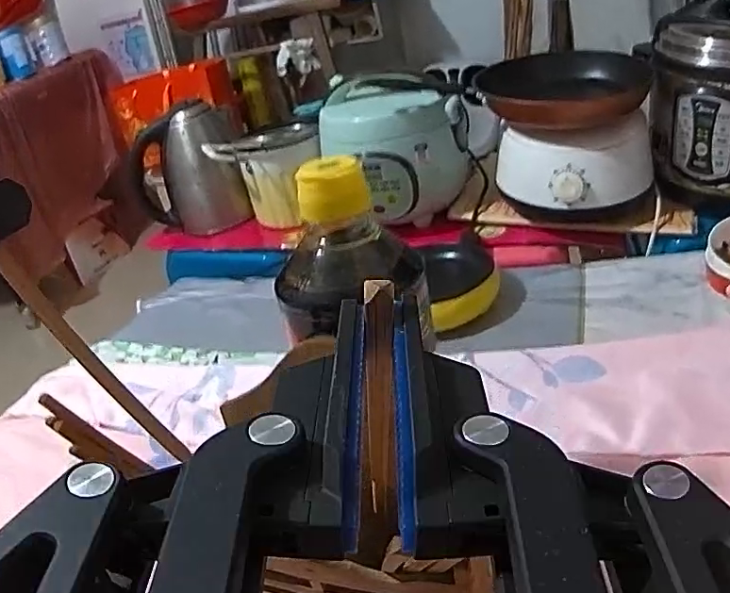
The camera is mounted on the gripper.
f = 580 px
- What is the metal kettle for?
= Boiling water
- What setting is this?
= It is a cluttered home kitchen area with cookware and small appliances on tables.
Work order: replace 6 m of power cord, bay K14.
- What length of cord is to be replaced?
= 6 m
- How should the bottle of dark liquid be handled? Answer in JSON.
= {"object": "bottle of dark liquid", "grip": "around the body", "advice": "keep it upright and check the cap is closed before lifting"}
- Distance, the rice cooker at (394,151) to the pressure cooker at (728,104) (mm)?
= 447
